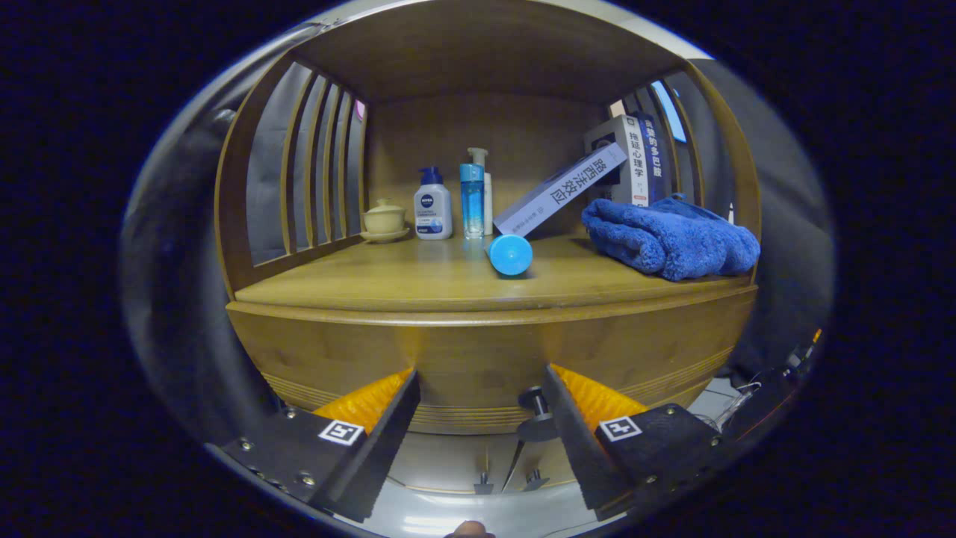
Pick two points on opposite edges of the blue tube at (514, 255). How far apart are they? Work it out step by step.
Real span ≈ 3.2 cm
Edges: (488, 255), (532, 255)
Span in the image = 532 − 488 = 44 px
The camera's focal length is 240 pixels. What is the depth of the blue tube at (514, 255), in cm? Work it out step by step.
Depth = focal length × real span ÷ span in the image = 240 × 3.2 ÷ 44 = 17.5 cm
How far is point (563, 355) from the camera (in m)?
0.139
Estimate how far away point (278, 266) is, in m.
0.210
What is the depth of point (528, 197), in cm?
37.8
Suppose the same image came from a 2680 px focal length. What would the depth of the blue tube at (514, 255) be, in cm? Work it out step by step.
Depth = focal length × real span ÷ span in the image = 2680 × 3.2 ÷ 44 = 194.9 cm
